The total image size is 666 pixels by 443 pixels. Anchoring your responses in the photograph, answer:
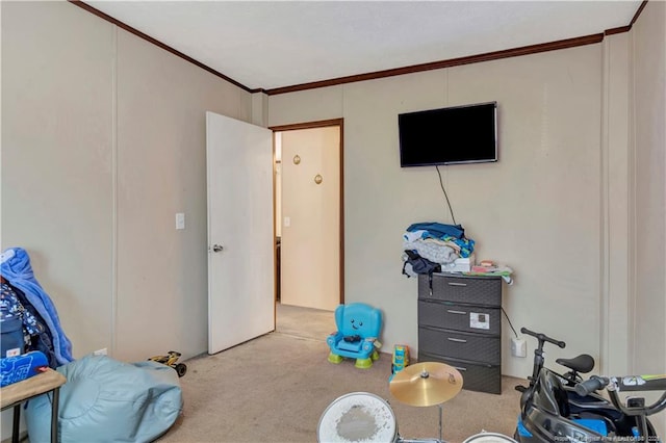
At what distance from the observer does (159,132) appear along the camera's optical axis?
2918 millimetres

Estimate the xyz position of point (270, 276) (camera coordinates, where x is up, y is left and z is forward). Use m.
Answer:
(-0.58, 0.66, 3.95)

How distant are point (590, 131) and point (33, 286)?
365 centimetres

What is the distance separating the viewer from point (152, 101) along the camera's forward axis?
2.85 m

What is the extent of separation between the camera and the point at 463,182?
3113 millimetres

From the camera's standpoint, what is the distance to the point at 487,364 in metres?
2.64

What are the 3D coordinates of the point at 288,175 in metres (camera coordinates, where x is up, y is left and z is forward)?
(0.63, 0.60, 5.10)

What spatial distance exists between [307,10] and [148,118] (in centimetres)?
142

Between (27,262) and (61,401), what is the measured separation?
75 centimetres

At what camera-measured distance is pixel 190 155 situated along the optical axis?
3223mm

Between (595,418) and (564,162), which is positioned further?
(564,162)

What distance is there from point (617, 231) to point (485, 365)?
1.31 metres

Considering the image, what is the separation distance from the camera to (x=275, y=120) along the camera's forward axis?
397cm

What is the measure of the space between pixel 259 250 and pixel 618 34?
11.1 ft

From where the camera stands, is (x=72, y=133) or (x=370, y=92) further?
(x=370, y=92)

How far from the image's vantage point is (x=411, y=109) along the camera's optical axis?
330 cm

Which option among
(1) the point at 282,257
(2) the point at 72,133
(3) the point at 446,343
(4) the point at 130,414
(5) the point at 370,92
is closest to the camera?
(4) the point at 130,414

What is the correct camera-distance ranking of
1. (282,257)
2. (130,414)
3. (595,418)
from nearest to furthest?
1. (595,418)
2. (130,414)
3. (282,257)

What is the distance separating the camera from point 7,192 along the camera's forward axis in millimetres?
2012

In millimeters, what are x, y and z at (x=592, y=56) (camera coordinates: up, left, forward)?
(1187, -1869, 2703)

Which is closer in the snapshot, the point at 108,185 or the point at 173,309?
the point at 108,185

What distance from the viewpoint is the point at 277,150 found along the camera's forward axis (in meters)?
5.39

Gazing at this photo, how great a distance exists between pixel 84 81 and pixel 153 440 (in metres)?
2.19
